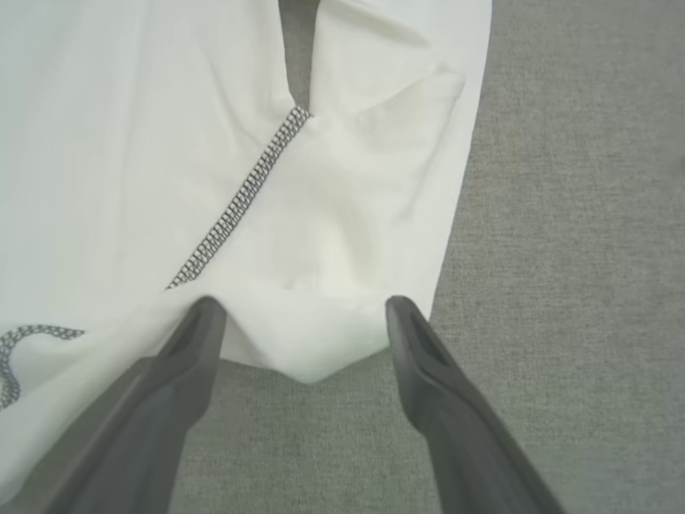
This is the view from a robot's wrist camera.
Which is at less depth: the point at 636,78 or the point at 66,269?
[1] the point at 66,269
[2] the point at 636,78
[1]
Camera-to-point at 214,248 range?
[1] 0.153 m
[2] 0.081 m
[1]
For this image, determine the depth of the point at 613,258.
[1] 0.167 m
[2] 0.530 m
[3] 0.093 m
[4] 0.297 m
[1]
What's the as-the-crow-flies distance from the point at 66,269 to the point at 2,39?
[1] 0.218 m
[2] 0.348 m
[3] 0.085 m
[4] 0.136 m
[4]
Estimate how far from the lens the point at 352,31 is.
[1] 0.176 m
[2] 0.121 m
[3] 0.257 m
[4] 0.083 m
[1]
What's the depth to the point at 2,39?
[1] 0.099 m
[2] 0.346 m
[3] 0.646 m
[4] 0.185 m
[4]
